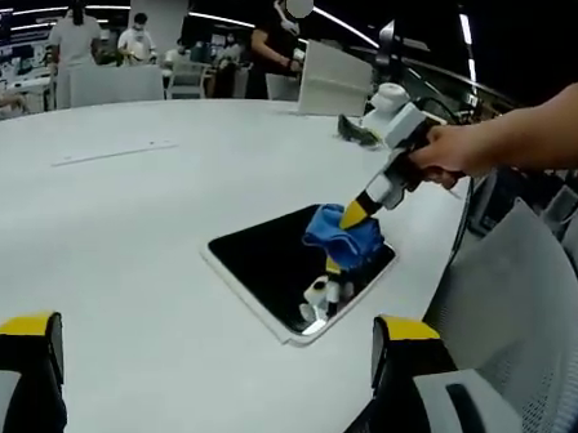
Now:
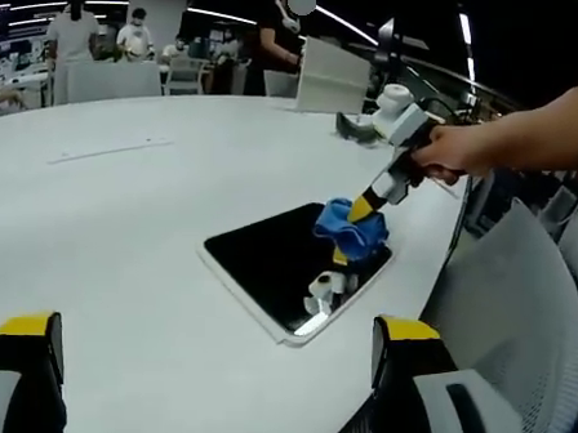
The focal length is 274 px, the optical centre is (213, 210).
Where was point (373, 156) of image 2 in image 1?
[374, 158]
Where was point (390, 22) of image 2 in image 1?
[390, 24]
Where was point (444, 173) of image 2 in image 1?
[443, 175]
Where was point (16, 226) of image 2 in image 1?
[19, 228]
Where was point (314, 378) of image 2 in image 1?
[318, 378]
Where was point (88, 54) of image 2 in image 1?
[90, 59]
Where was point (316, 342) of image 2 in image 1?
[321, 342]
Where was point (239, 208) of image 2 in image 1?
[242, 210]
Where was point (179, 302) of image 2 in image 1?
[183, 303]
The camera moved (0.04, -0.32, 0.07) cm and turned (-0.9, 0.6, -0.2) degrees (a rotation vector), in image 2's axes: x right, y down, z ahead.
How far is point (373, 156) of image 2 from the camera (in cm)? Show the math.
In image 1: (374, 158)
Lens distortion: too large to triangulate
Estimated depth ≈ 76.8 cm
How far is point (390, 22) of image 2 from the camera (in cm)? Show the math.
In image 1: (390, 24)
Lens distortion: too large to triangulate
Estimated depth ≈ 130.5 cm
